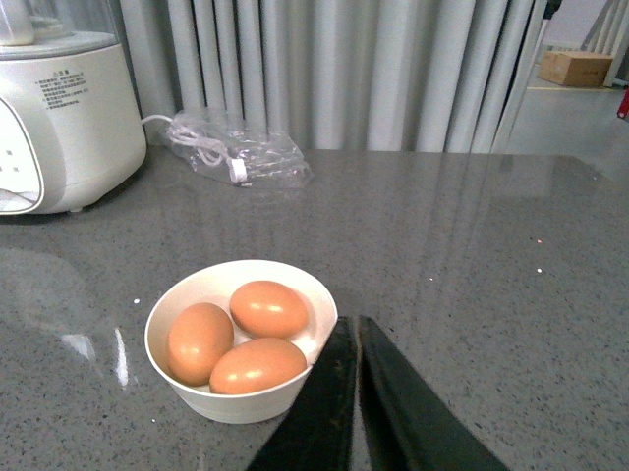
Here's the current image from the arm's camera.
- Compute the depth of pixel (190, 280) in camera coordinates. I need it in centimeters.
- Its depth is about 27.5 centimeters.
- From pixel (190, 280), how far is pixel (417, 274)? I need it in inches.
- About 8.1 inches, straight-line.
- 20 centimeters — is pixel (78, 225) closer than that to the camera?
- No
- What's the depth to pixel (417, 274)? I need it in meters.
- Depth: 0.367 meters.
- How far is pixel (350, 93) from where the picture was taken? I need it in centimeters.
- 62.5 centimeters, roughly.
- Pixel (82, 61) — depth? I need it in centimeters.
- Roughly 39.0 centimeters.
